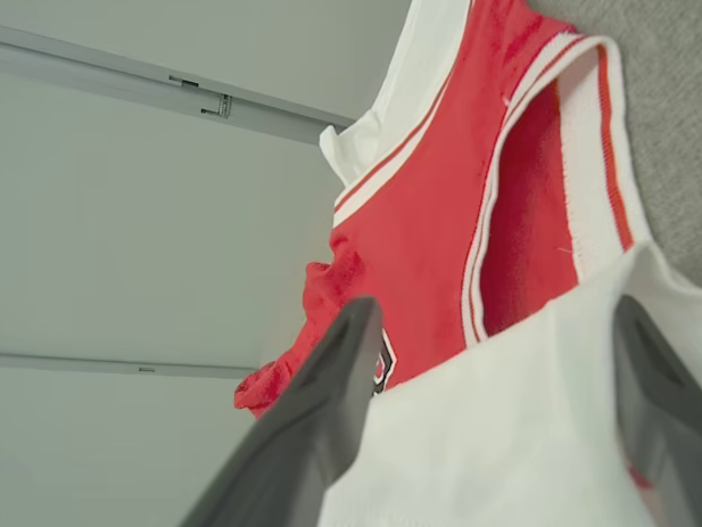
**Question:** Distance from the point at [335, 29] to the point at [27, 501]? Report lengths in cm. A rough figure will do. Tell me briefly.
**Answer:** Taking depth into account, the point at [27, 501] and the point at [335, 29] are 104 cm apart.

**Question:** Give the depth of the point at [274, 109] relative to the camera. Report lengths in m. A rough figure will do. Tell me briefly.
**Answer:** In this image, the depth of the point at [274, 109] is roughly 0.78 m.

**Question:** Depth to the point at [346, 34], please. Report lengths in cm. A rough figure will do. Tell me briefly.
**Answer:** Measured from the camera, the point at [346, 34] is 67 cm away.

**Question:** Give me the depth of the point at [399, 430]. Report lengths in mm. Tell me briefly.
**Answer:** The depth of the point at [399, 430] is 151 mm.

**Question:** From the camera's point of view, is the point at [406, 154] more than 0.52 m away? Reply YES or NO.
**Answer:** NO

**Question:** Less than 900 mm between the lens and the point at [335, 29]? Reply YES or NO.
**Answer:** YES

